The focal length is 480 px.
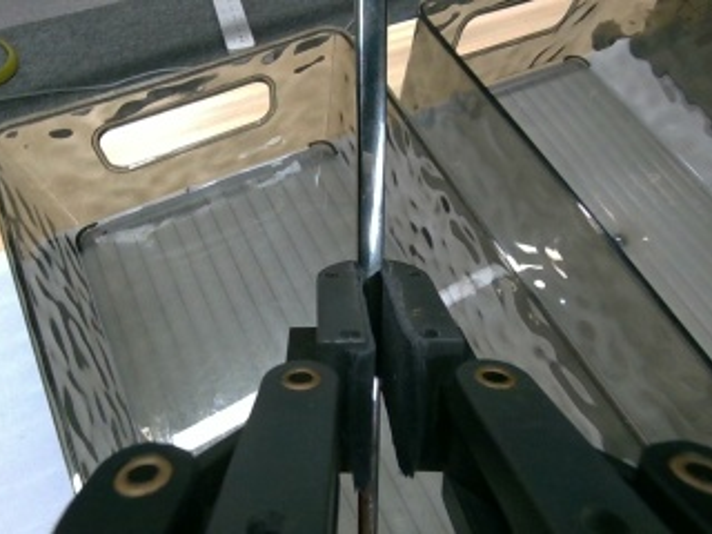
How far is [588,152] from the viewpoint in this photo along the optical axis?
0.983 ft

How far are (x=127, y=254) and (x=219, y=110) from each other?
8.5 centimetres

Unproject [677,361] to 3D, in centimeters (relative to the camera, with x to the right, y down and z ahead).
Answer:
(11.1, 3.3, 17.2)

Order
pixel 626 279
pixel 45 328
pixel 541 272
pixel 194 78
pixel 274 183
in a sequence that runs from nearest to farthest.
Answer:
pixel 45 328 → pixel 626 279 → pixel 194 78 → pixel 541 272 → pixel 274 183

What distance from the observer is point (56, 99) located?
3.559 ft

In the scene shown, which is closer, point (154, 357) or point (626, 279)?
point (626, 279)

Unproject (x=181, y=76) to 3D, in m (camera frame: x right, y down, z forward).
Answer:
(-0.073, -0.079, 0.196)

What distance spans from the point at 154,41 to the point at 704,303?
1309mm

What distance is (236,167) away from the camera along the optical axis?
261 millimetres

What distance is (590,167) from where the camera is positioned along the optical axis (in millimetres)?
294

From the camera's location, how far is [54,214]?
213mm

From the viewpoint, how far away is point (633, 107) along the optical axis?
0.317 metres

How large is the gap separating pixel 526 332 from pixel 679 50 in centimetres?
21.5

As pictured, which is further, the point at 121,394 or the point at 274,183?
the point at 274,183

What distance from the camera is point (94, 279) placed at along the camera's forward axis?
0.748 feet

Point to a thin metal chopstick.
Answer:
(370, 134)

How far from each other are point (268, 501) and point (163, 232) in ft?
0.714

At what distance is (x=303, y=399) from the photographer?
2.64 inches
